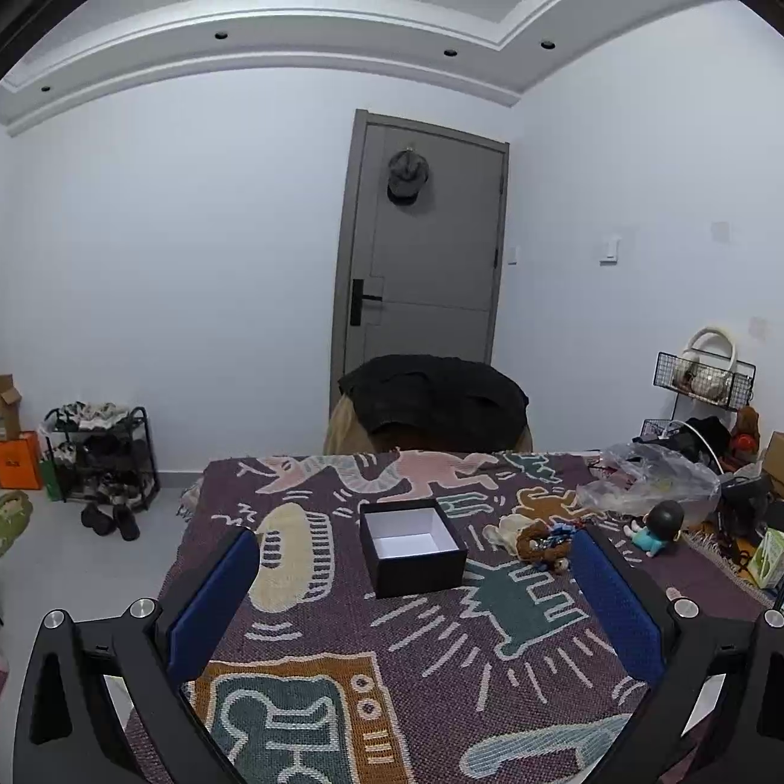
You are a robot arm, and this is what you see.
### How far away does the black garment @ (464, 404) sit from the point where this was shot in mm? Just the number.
937

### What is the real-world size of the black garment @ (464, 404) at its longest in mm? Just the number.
491

